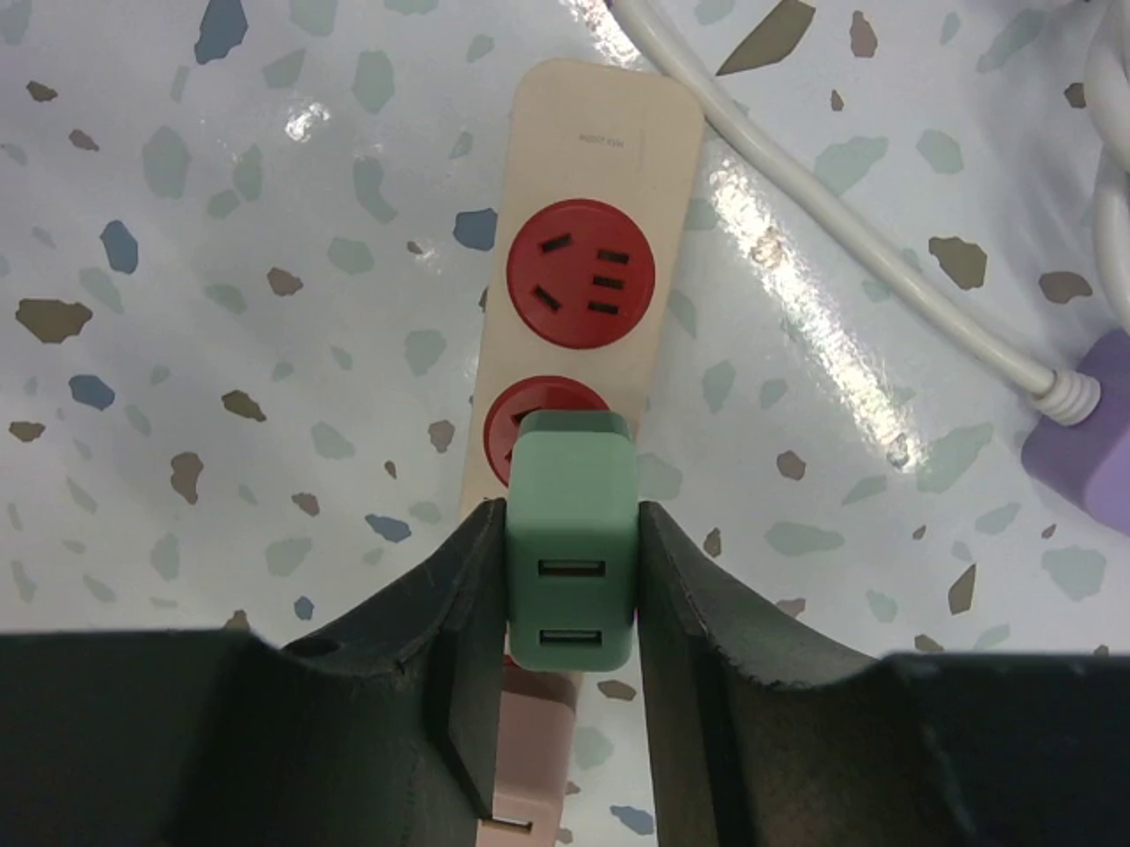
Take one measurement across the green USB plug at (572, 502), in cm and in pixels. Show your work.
Physical size: about 5.5 cm
Edge pixels: (572, 410), (572, 669)
Size in pixels = 669 - 410 = 259 px
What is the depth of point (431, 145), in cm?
19.4
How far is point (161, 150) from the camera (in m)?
0.202
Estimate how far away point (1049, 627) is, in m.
0.222
